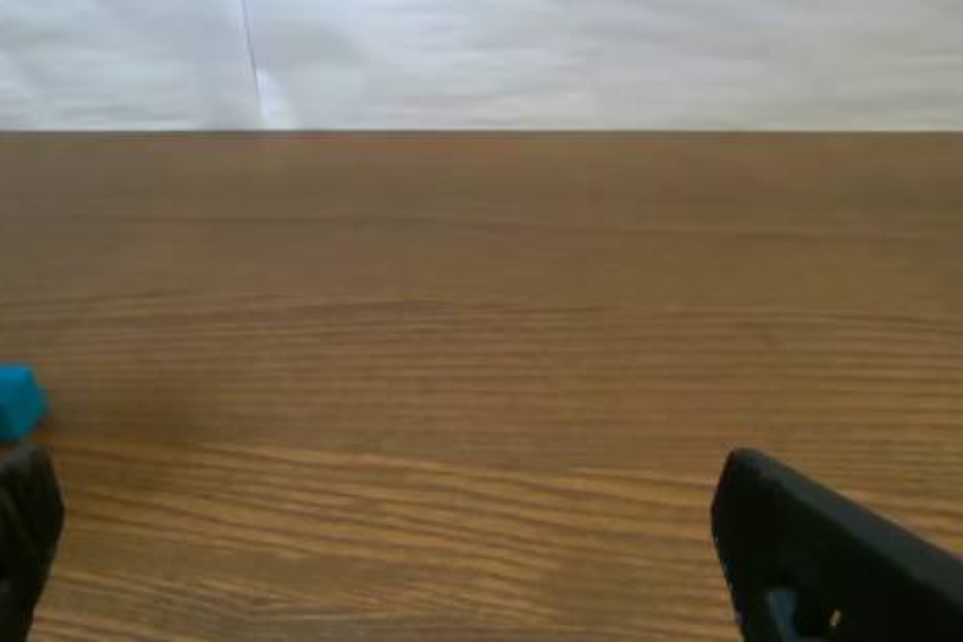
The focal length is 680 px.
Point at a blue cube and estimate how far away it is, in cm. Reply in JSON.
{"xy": [1, 404], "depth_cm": 33.1}
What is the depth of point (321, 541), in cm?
28.4
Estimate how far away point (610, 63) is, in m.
0.57
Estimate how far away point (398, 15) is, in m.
0.58
